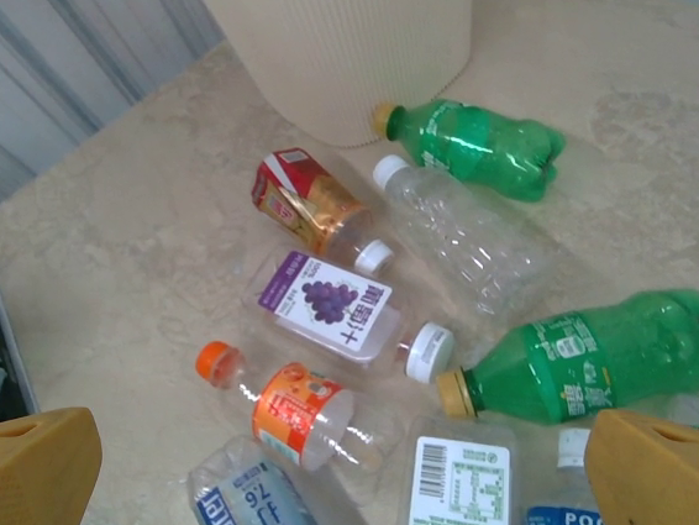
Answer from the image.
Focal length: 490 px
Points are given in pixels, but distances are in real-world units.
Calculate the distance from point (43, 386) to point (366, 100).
39.1 centimeters
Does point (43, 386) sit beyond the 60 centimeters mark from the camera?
no
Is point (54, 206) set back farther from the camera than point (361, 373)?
yes
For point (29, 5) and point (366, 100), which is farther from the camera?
point (29, 5)
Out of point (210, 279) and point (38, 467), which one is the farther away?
point (210, 279)
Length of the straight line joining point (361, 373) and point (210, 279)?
17.4 centimeters
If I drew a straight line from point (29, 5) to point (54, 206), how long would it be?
23.9 centimeters
